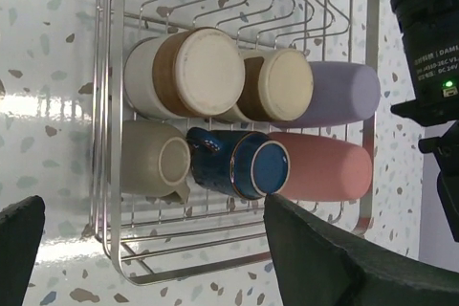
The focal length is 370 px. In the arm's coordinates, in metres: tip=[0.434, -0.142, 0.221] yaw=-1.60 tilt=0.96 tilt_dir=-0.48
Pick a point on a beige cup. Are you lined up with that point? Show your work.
Beige cup: at (155, 160)
Going straight down, the gripper lands at: (37, 165)
Gap right in the image ≈ 0.069 m
Gap up in the image ≈ 0.007 m
Image right, in the arm's axes = (cos(yaw), sin(yaw)) = (cos(-1.60), sin(-1.60)) = (-0.029, -1.000)
Image up, in the arm's axes = (-sin(yaw), cos(yaw)) = (1.000, -0.029)
Move = gap right · image right + gap up · image up = 0.069 · (-0.029, -1.000) + 0.007 · (1.000, -0.029) = (0.005, -0.069) m
Target = tip + move = (0.434, -0.142) + (0.005, -0.069) = (0.439, -0.211) m
Length of the move = √(0.005² + (-0.069)²) = 0.069 m
Lined up (within 0.02 m)? 0.069 ≥ 0.02, so no
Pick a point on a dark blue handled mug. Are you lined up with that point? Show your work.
Dark blue handled mug: at (246, 163)
Going straight down, the gripper lands at: (37, 165)
Gap right in the image ≈ 0.149 m
Gap up in the image ≈ 0.001 m
Image right, in the arm's axes = (cos(yaw), sin(yaw)) = (cos(-1.60), sin(-1.60)) = (-0.029, -1.000)
Image up, in the arm's axes = (-sin(yaw), cos(yaw)) = (1.000, -0.029)
Move = gap right · image right + gap up · image up = 0.149 · (-0.029, -1.000) + 0.001 · (1.000, -0.029) = (-0.003, -0.149) m
Target = tip + move = (0.434, -0.142) + (-0.003, -0.149) = (0.431, -0.291) m
Length of the move = √((-0.003)² + (-0.149)²) = 0.149 m
Lined up (within 0.02 m)? 0.149 ≥ 0.02, so no
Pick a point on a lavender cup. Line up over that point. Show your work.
Lavender cup: at (340, 92)
Going straight down, the gripper lands at: (37, 165)
Gap right in the image ≈ 0.248 m
Gap up in the image ≈ 0.067 m
Image right, in the arm's axes = (cos(yaw), sin(yaw)) = (cos(-1.60), sin(-1.60)) = (-0.029, -1.000)
Image up, in the arm's axes = (-sin(yaw), cos(yaw)) = (1.000, -0.029)
Move = gap right · image right + gap up · image up = 0.248 · (-0.029, -1.000) + 0.067 · (1.000, -0.029) = (0.060, -0.250) m
Target = tip + move = (0.434, -0.142) + (0.060, -0.250) = (0.494, -0.392) m
Length of the move = √(0.060² + (-0.250)²) = 0.257 m
Lined up before moving (within 0.02 m)? 0.257 ≥ 0.02, so no
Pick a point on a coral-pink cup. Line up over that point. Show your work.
Coral-pink cup: at (328, 169)
Going straight down, the gripper lands at: (37, 165)
Gap right in the image ≈ 0.237 m
Gap up in the image ≈ -0.006 m
Image right, in the arm's axes = (cos(yaw), sin(yaw)) = (cos(-1.60), sin(-1.60)) = (-0.029, -1.000)
Image up, in the arm's axes = (-sin(yaw), cos(yaw)) = (1.000, -0.029)
Move = gap right · image right + gap up · image up = 0.237 · (-0.029, -1.000) + (-0.006) · (1.000, -0.029) = (-0.013, -0.237) m
Target = tip + move = (0.434, -0.142) + (-0.013, -0.237) = (0.421, -0.379) m
Length of the move = √((-0.013)² + (-0.237)²) = 0.237 m
Lined up before moving (within 0.02 m)? 0.237 ≥ 0.02, so no
